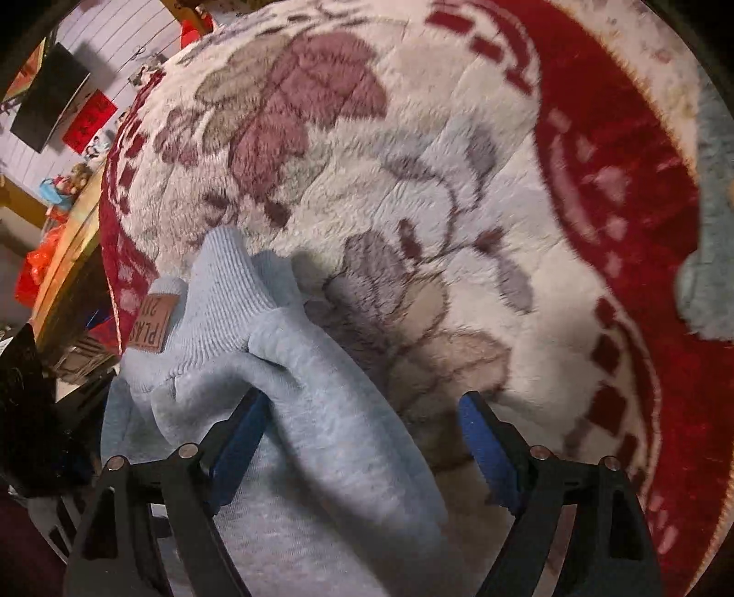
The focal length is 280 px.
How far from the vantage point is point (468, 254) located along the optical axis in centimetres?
14.8

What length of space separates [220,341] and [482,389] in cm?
12.0

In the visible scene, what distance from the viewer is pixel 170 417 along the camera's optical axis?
0.324 feet

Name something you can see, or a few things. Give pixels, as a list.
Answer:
- wooden ledge [69,244]

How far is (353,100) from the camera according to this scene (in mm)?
128

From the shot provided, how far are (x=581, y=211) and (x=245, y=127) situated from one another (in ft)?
0.708

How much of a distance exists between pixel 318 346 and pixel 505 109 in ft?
0.559

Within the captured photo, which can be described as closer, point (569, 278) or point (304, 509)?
point (304, 509)

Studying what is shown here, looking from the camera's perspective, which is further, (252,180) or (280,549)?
(252,180)

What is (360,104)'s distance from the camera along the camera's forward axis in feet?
0.424

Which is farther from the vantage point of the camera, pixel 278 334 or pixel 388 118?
pixel 388 118

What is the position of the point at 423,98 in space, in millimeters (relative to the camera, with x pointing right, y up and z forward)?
(34, 125, 124)

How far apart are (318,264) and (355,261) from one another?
22 millimetres

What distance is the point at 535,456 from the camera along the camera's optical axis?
0.216ft

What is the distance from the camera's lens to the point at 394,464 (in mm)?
82

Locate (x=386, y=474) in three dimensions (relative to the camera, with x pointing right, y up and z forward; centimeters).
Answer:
(0.7, -5.1, 8.0)

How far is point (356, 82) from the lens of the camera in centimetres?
12.4

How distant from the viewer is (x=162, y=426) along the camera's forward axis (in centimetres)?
9.9
